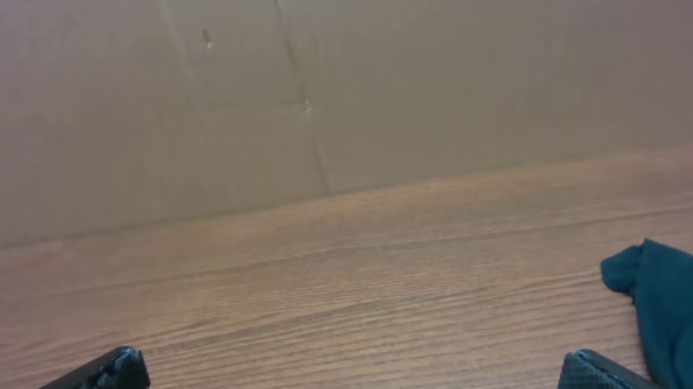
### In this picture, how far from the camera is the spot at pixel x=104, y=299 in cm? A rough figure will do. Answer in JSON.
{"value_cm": 52}

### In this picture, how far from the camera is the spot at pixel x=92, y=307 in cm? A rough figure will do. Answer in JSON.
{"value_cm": 51}

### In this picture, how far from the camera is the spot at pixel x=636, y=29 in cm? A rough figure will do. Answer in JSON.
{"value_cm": 52}

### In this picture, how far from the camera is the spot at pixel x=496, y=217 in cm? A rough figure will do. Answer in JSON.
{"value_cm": 49}

